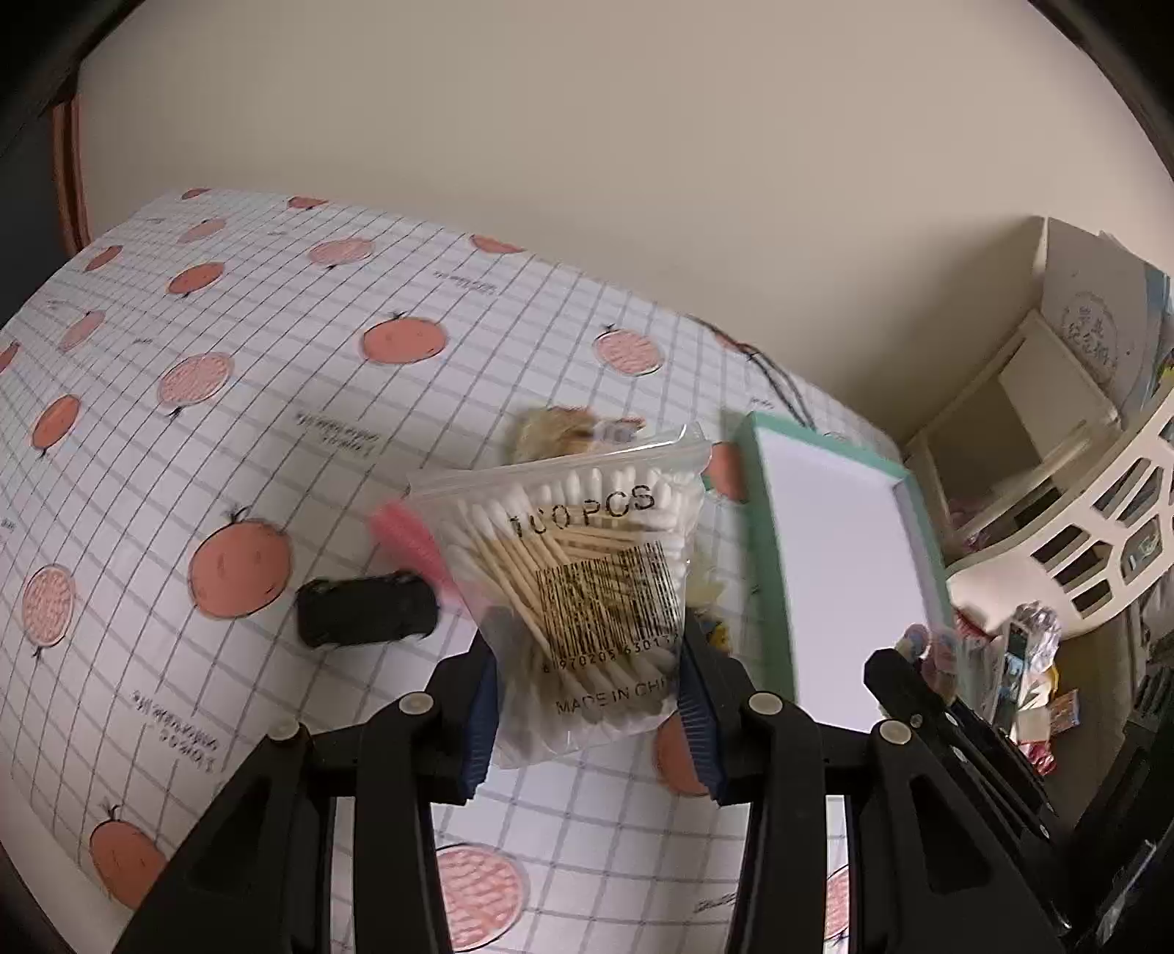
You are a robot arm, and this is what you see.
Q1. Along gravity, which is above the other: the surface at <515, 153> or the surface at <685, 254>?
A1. The one that's higher is the surface at <515, 153>.

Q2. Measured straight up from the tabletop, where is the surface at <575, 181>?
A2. Measured up from the tabletop, the surface at <575, 181> is at 8.0 centimetres.

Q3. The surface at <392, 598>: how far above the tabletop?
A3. The surface at <392, 598> is 2.5 centimetres above the tabletop.

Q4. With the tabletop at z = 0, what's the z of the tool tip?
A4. The tool tip's height over the tabletop is 11.2 centimetres.

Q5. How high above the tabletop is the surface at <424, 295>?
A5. The surface at <424, 295> is 0.0 centimetres above the tabletop.

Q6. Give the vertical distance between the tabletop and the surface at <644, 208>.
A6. Measured up from the tabletop, the surface at <644, 208> is at 7.7 centimetres.

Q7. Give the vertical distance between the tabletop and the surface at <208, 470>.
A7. Measured up from the tabletop, the surface at <208, 470> is at 0.0 centimetres.

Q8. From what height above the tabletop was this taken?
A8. The lens's height over the tabletop is 23.5 centimetres.

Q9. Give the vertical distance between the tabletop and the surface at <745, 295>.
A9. Relative to the tabletop, the height of the surface at <745, 295> is 3.0 centimetres.

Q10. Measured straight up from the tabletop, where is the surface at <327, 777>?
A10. Relative to the tabletop, the height of the surface at <327, 777> is 14.5 centimetres.

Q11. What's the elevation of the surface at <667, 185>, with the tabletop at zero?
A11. Measured up from the tabletop, the surface at <667, 185> is at 11.6 centimetres.

